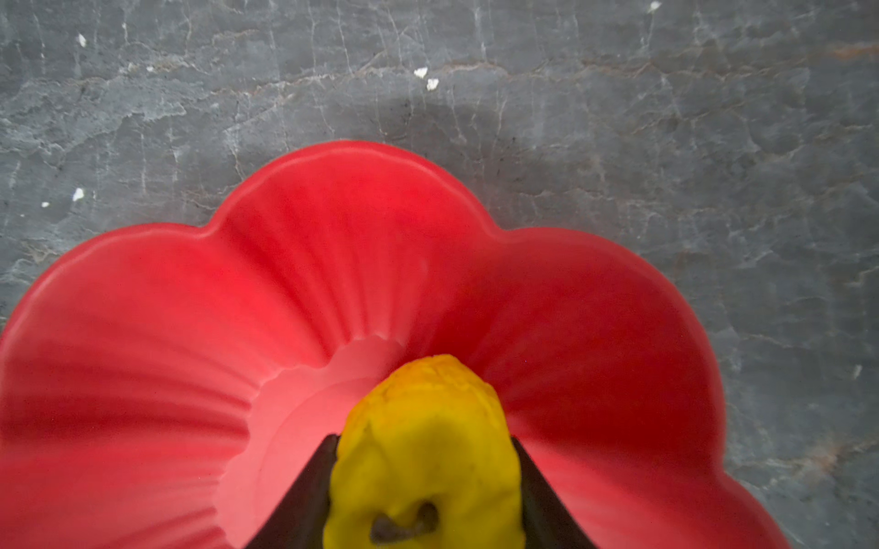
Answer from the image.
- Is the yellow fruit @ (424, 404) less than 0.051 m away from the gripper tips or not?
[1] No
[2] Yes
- 2
